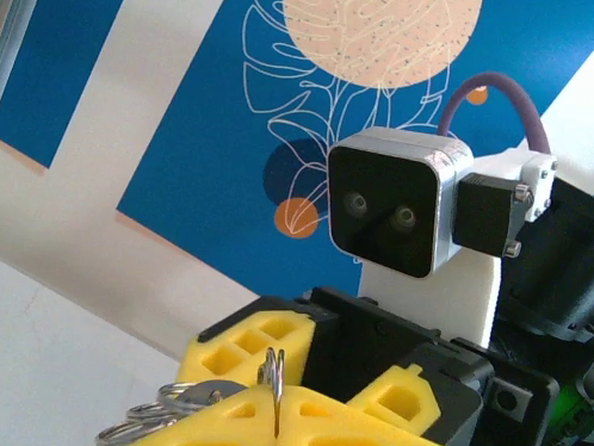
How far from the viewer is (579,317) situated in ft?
0.663

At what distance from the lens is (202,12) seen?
589 mm

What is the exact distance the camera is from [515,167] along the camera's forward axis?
149 mm

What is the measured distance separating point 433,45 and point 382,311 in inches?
20.05

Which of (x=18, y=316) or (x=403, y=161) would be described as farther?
(x=18, y=316)

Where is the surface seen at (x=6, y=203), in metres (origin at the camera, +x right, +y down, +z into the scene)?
(-0.434, -0.030, 0.675)

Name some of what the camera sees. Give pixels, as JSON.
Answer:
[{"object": "keyring", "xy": [272, 371]}]

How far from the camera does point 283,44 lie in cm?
59.7

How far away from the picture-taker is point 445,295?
16.3cm

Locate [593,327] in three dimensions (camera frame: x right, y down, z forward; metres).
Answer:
(0.134, 0.047, 0.217)

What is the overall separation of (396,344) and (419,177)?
0.058 m

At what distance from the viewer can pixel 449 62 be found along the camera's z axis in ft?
1.956

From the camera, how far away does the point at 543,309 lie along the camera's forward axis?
203 millimetres

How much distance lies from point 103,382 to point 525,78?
64.2cm

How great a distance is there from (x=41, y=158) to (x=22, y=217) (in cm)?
10.1

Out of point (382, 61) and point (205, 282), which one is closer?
point (382, 61)

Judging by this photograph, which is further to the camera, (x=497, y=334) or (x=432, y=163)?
(x=497, y=334)

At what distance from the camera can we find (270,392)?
8.6 cm
